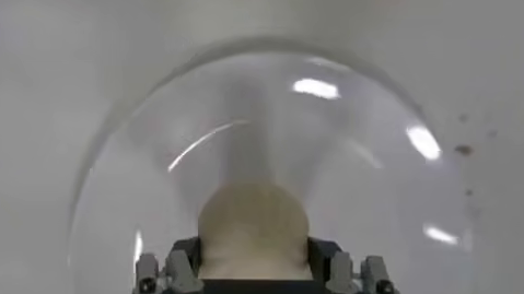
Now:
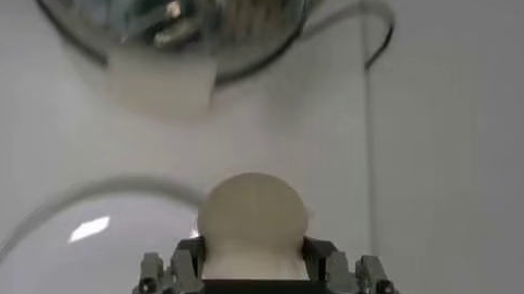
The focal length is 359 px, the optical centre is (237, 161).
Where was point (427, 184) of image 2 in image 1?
out of view
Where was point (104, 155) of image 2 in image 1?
[196, 14]
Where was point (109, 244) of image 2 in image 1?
[216, 136]
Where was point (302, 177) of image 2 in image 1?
[469, 40]
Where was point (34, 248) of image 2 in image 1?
[117, 143]
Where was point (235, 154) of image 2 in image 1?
[375, 8]
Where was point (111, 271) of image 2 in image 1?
[220, 173]
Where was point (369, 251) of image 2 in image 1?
out of view
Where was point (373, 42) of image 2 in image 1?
out of view
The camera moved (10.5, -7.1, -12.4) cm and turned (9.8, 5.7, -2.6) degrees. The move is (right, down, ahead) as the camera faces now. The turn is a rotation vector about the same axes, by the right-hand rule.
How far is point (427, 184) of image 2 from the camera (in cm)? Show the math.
Same point in image 1: out of view, so can't triangulate
Estimated depth ≈ 53.3 cm
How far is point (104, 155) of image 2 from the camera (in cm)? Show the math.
Same point in image 1: (196, 14)
Lens distortion: small
Without the rotation = (196, 14) rotated by (-9.8, -5.7, 2.6) degrees = (168, 78)
Parallax in y = 78 − 155 = -77 px
Pixels from centre = 78 − 161 = -83 px
Depth = (focal length × move down − pixels from centre × move ahead) ÷ parallax = (359 × (-7.1) − (-83) × (-12.4)) ÷ (-77) = (-2548.9 − 1029.2) ÷ (-77) = -3578.1 ÷ (-77) = 46.5 cm
